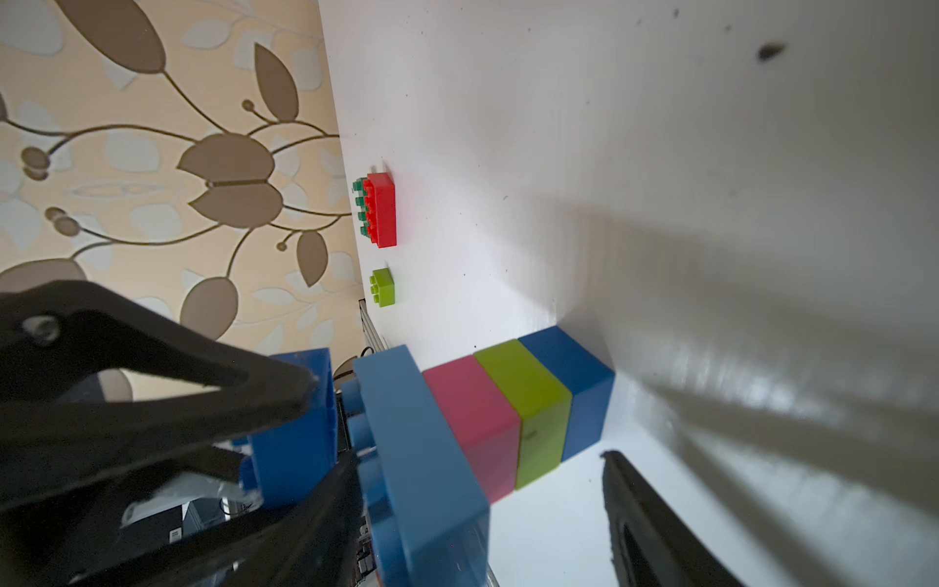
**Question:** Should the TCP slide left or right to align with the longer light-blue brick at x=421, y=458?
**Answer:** left

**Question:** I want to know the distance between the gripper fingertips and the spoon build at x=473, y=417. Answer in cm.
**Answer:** 2.0

